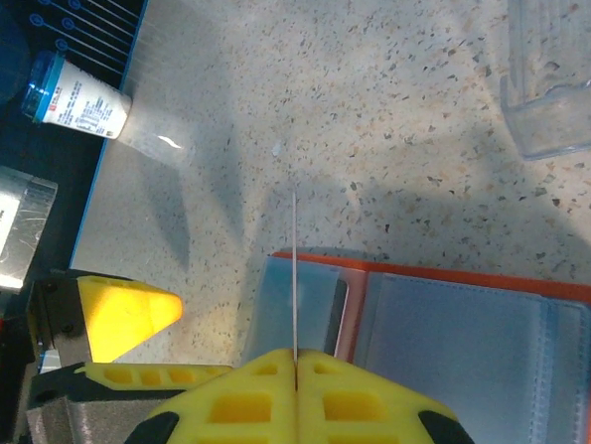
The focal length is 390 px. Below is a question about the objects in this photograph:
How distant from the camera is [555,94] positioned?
0.405ft

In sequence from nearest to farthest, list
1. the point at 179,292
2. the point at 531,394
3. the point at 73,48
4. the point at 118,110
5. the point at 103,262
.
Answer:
the point at 531,394, the point at 179,292, the point at 103,262, the point at 118,110, the point at 73,48

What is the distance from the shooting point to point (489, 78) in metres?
0.14

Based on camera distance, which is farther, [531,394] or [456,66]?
[456,66]

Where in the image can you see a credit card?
[294, 275]

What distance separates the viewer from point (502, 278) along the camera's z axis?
119 mm

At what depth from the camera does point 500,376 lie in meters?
0.11

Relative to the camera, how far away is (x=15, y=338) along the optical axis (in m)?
0.16

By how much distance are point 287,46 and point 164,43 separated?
0.30 meters

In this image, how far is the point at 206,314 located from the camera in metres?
0.25

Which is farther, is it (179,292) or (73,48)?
(73,48)

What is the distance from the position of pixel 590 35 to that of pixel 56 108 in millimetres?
528

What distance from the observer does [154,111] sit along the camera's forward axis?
1.458 feet

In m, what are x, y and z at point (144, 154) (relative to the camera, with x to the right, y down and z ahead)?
(-0.169, -0.075, 0.433)

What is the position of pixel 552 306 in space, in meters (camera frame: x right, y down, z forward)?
(0.068, 0.022, 0.102)

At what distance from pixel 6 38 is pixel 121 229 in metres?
0.40

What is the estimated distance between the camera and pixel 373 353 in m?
0.14

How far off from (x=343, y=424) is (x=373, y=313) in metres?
0.08
